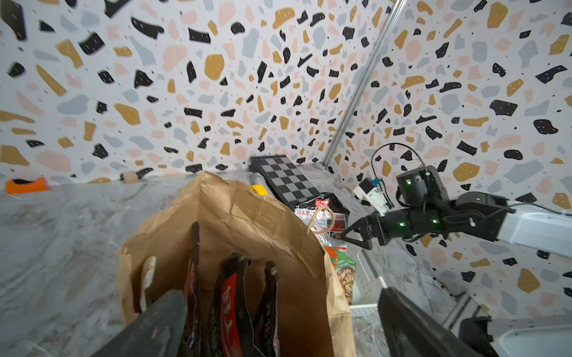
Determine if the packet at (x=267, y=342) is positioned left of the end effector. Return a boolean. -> True
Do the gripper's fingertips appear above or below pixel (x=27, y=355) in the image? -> Above
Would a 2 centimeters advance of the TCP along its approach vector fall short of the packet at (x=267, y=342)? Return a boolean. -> True
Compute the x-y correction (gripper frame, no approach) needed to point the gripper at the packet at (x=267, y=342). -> 1.6 centimeters left, 13.5 centimeters down
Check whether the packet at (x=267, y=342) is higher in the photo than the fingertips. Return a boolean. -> False
